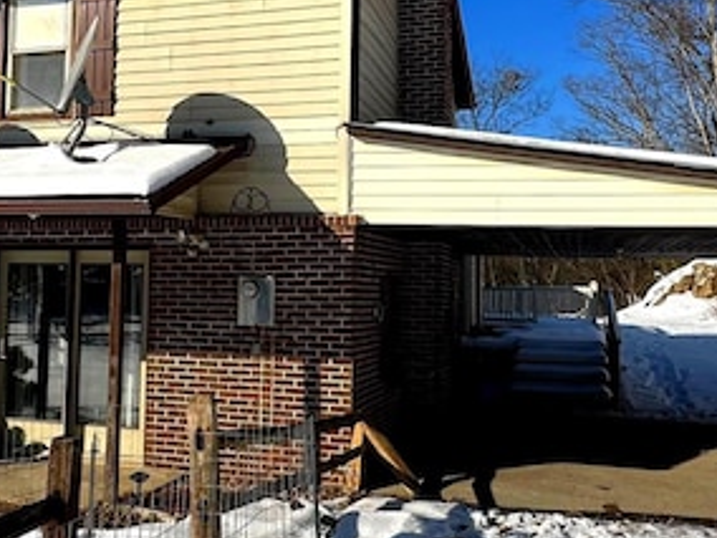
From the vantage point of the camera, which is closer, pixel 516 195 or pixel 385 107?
pixel 516 195

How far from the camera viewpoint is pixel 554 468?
1072cm

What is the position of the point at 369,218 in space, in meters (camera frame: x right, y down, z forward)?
(0.09, -0.52, 9.38)

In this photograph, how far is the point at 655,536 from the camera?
817 cm

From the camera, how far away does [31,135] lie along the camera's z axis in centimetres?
1014

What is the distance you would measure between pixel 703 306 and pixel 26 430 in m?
24.6

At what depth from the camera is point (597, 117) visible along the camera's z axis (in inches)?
1543

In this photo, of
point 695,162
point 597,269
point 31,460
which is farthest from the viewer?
point 597,269

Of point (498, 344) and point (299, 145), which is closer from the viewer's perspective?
point (299, 145)

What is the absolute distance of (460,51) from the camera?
1556 cm

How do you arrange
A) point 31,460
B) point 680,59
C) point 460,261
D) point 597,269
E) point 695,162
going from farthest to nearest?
point 597,269 → point 680,59 → point 460,261 → point 31,460 → point 695,162

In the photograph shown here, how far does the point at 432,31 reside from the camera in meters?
11.9

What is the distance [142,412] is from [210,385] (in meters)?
0.95

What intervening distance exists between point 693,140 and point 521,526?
3067 cm

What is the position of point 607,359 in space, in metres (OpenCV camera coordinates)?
(4.29, 1.55, 17.10)

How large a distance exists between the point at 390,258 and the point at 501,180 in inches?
94.4

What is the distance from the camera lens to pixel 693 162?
8690 mm

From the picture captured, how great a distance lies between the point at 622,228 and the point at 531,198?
3.08 feet

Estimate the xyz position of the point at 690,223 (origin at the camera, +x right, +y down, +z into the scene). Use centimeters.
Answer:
(292, -43, 869)

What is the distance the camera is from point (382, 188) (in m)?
9.35

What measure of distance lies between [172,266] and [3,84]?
3.10 meters

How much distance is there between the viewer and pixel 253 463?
971 centimetres

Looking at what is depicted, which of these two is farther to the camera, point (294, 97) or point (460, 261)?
point (460, 261)
